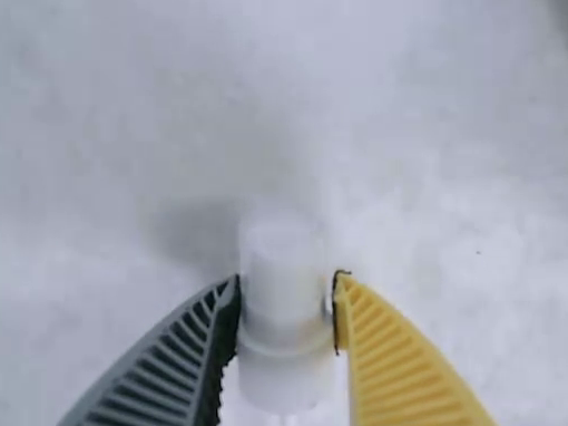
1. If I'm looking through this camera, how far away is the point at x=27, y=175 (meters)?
I'd estimate 0.16 meters.
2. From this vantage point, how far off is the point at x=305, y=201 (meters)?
The camera is 0.16 meters from the point at x=305, y=201.
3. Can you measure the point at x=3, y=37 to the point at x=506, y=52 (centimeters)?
Estimated: 15 centimeters.
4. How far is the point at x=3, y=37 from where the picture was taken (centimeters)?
The camera is 15 centimeters from the point at x=3, y=37.
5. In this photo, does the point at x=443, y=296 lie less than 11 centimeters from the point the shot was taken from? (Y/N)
N
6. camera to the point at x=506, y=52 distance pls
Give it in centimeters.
It's 15 centimeters away.
